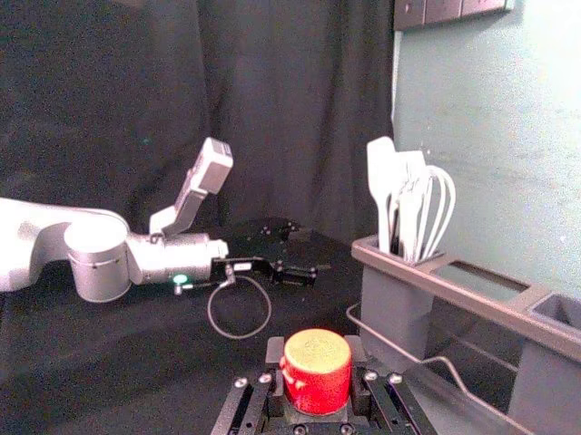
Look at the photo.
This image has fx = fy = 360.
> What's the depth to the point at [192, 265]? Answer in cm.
The point at [192, 265] sits about 40.8 cm away.
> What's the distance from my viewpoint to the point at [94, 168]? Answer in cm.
It's roughly 72.7 cm from the lens.
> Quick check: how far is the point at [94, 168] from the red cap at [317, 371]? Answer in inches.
The distance is about 29.3 in.
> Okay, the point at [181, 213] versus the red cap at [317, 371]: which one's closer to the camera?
The red cap at [317, 371], I think.
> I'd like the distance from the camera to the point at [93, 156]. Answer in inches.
Estimated at 28.3 in.
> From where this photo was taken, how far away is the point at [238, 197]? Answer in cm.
Estimated at 90.0 cm.
